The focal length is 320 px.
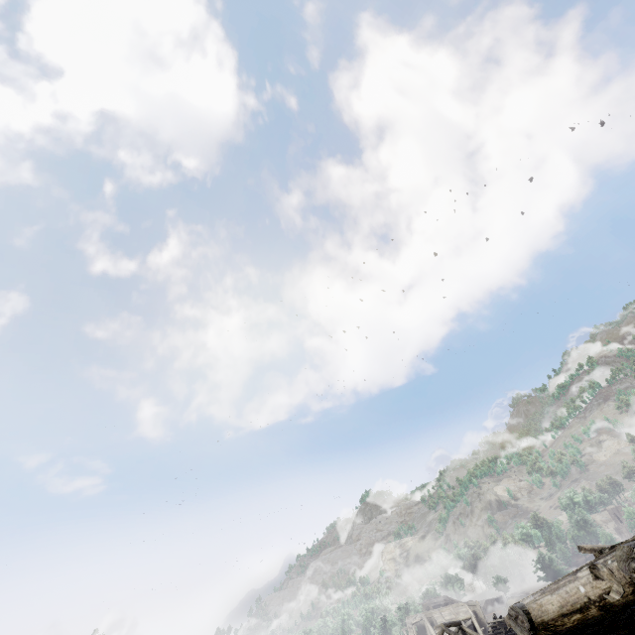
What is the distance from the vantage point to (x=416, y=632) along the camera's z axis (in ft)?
165

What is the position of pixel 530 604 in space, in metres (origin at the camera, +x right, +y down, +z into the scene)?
(2.79, 3.76, 4.16)

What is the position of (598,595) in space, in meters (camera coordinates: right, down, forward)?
(3.14, 3.11, 3.55)

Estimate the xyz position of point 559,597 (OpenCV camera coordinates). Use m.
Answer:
(2.95, 3.43, 3.88)

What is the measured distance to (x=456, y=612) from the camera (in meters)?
50.8

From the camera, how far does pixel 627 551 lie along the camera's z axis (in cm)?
323

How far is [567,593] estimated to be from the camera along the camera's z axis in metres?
3.81

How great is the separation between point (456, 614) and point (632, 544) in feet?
220

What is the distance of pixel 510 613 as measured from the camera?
4.24m

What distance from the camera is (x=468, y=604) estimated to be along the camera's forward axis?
52.1m

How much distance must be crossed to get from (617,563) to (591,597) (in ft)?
2.30

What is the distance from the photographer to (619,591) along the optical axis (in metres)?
3.39

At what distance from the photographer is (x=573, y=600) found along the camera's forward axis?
147 inches

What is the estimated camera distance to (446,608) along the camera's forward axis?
5178cm
